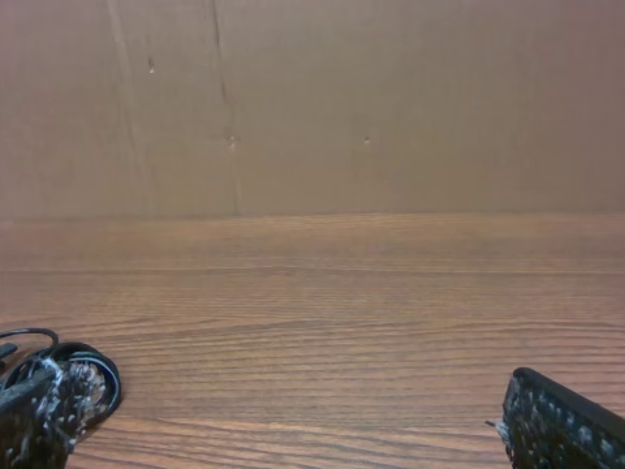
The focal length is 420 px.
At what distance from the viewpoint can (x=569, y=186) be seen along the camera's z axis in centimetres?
60.0

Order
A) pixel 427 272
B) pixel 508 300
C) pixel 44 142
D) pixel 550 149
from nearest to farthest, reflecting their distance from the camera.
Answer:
1. pixel 508 300
2. pixel 427 272
3. pixel 550 149
4. pixel 44 142

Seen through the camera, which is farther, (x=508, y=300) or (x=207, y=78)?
(x=207, y=78)

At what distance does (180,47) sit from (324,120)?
21.5 cm

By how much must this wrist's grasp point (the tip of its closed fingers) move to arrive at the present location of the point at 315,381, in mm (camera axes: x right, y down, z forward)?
(5, 83, 246)

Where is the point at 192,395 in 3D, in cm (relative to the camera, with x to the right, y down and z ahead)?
(-9.6, 12.7, 33.2)

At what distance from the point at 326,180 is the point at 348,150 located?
0.055 meters

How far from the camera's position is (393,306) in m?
0.424

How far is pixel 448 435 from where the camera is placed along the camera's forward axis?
0.290 m

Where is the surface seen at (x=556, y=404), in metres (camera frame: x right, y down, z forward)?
(0.045, 0.031, 0.078)

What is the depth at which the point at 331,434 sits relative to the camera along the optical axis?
0.968 ft

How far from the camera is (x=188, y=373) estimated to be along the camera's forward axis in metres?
0.354

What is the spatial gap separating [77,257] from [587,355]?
58.4 centimetres

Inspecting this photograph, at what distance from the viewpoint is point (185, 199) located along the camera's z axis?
651 millimetres

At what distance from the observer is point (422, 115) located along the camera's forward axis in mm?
571

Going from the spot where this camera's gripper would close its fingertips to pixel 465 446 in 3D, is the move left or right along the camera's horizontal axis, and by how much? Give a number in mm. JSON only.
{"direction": "right", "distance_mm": 104}

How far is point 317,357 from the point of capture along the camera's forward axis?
365 millimetres

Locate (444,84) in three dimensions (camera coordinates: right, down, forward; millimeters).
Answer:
(171, -196, 552)

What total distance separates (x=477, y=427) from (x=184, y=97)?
20.61 inches

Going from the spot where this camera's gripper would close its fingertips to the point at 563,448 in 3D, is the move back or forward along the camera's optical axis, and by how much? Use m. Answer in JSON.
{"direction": "back", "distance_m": 0.019}

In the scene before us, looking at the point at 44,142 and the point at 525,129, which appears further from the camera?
the point at 44,142

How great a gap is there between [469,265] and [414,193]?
0.165 m

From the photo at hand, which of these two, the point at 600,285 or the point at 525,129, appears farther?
the point at 525,129

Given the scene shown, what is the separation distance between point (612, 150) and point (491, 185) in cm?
15.9

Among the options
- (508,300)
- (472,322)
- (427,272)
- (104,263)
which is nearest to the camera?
(472,322)

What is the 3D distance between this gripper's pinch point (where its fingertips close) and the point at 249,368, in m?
0.279

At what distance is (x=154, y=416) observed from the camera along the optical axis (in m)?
0.315
